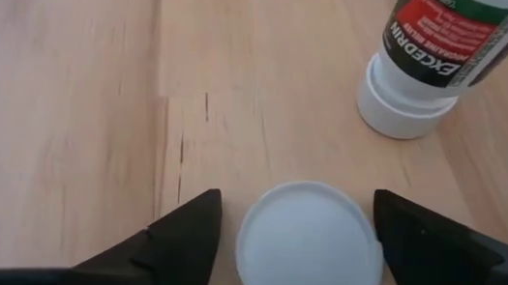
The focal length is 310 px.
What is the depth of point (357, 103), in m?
0.124
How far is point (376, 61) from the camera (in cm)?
10.7
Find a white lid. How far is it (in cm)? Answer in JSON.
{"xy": [309, 255], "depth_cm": 9.7}
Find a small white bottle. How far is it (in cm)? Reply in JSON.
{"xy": [465, 14], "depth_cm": 6.9}
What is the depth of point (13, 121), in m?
0.122
